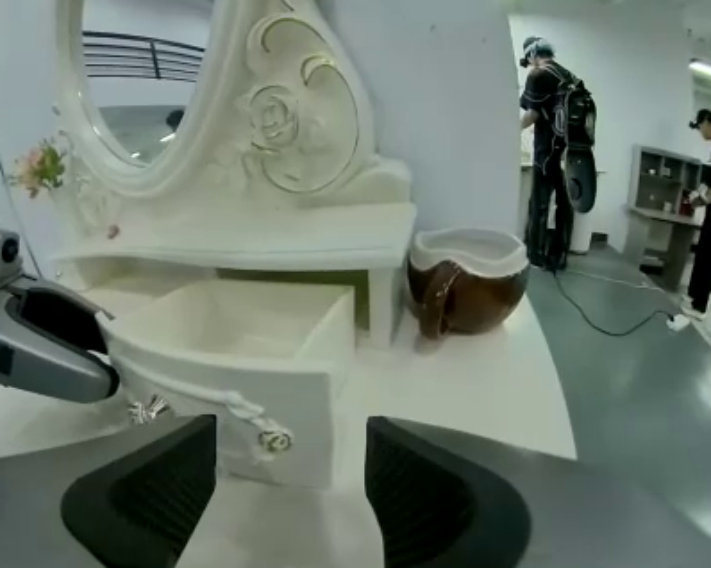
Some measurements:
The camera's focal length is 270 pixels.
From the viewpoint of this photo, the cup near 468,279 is 0.191 m away.
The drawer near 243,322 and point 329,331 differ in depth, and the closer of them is point 329,331.
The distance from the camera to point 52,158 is 0.339 m.
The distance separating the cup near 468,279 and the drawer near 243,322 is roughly 0.182 m.
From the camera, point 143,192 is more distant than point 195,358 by 0.235 m.
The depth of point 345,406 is 0.170 m.
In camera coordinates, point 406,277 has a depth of 0.244 m.
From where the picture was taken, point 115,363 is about 0.110 m away.
